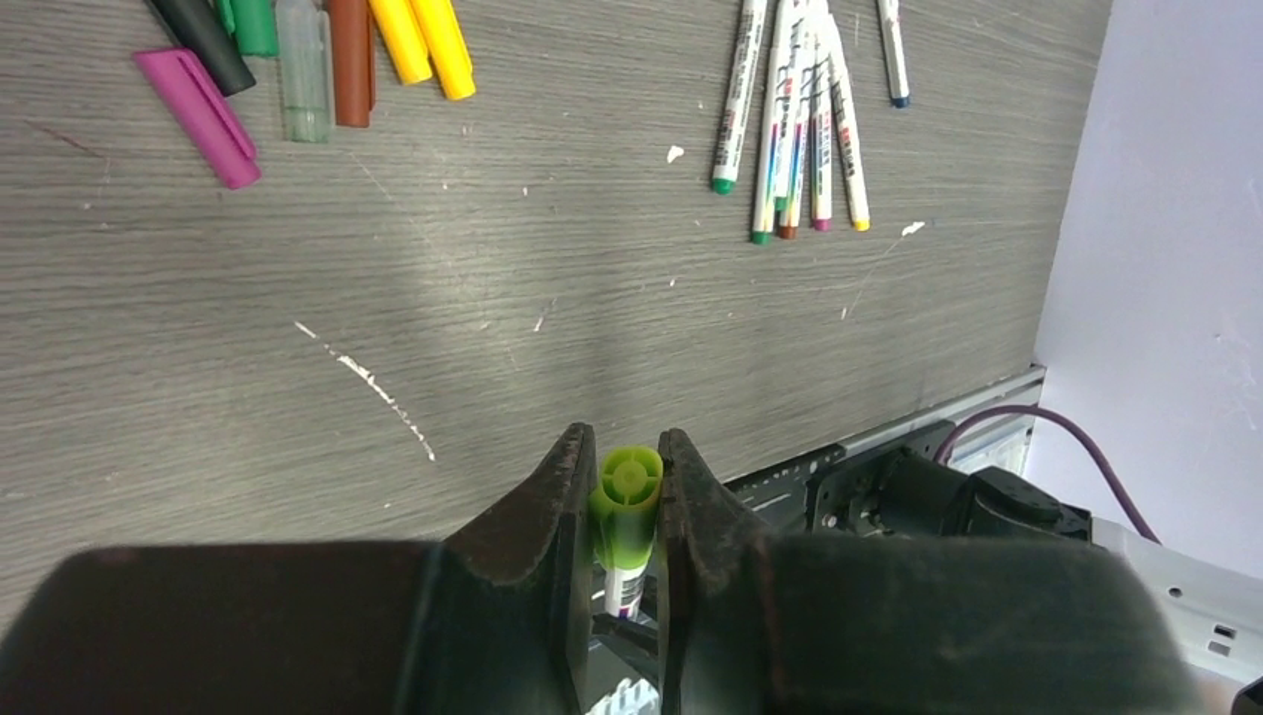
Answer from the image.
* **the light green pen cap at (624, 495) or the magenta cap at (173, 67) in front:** The light green pen cap.
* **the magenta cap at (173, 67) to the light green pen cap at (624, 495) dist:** 18 cm.
